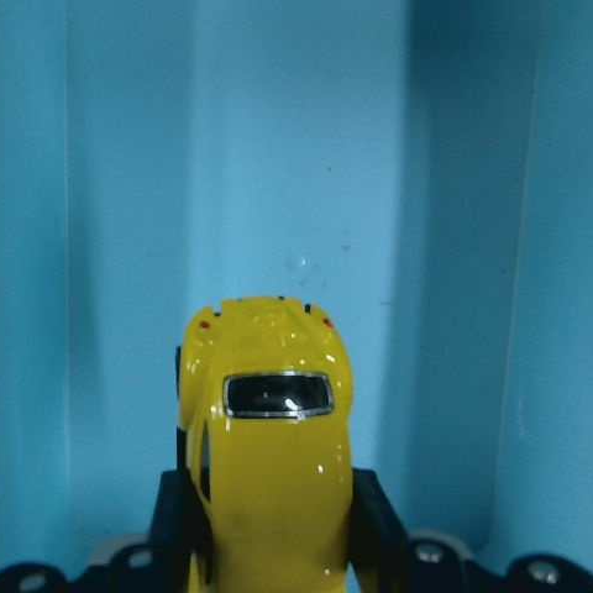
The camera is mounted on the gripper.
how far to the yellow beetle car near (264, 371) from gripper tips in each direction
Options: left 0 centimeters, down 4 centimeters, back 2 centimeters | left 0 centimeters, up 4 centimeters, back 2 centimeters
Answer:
left 0 centimeters, up 4 centimeters, back 2 centimeters
